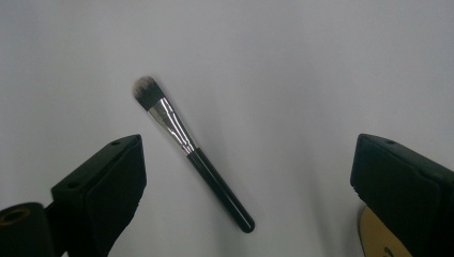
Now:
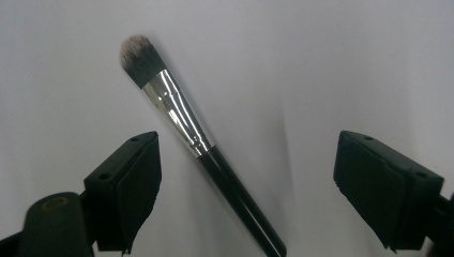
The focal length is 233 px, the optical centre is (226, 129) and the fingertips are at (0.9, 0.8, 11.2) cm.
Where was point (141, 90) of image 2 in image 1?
[147, 112]
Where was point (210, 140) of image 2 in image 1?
[195, 143]
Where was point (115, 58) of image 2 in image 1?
[129, 91]
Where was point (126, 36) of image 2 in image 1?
[138, 77]
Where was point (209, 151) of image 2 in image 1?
[195, 151]
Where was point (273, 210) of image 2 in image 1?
[245, 195]
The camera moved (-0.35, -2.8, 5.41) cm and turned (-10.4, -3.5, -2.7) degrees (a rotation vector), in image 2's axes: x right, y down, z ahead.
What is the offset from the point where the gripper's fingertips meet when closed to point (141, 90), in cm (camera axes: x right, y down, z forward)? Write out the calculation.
In image 1: (147, 112)
Lens distortion: small
Without the rotation = (147, 112) rotated by (10.4, 3.5, 2.7) degrees = (162, 66)
Parallax in y = 66 - 90 = -24 px
Pixels from centre = 66 - 129 = -63 px
Depth = (focal length * move down - pixels from centre * move ahead) / parallax = (233 * (-2.8) - (-63) * 5.41) / (-24) = (-652.4 - (-340.83)) / (-24) = -311.57 / (-24) = 13.0 cm
Right of the camera = (x - centre x) * depth / focal length = (141 - 226) * 13.0 / 233 = -4.7 cm
Down from the camera = (y - centre y) * depth / focal length = (90 - 129) * 13.0 / 233 = -2.2 cm
From the fingertips = (right, down, depth) - fingertips = (-4.7, -2.2, 13.0) - (0.9, 0.8, 11.2) = (-5.6, -3.0, 1.8) cm
Would closing now pinch that exact spot? no
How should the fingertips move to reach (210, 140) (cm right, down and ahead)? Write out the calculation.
In image 1: (195, 143)
Lens distortion: small
Without the rotation = (195, 143) rotated by (10.4, 3.5, 2.7) degrees = (210, 99)
Parallax in y = 99 - 140 = -41 px
Pixels from centre = 99 - 129 = -30 px
Depth = (focal length * move down - pixels from centre * move ahead) / parallax = (233 * (-2.8) - (-30) * 5.41) / (-41) = (-652.4 - (-162.3)) / (-41) = -490.1 / (-41) = 12.0 cm
Right of the camera = (x - centre x) * depth / focal length = (210 - 226) * 12.0 / 233 = -0.8 cm
Down from the camera = (y - centre y) * depth / focal length = (140 - 129) * 12.0 / 233 = 0.6 cm
From the fingertips = (right, down, depth) - fingertips = (-0.8, 0.6, 12.0) - (0.9, 0.8, 11.2) = (-1.7, -0.2, 0.8) cm
Would closing now pinch that exact spot? maybe
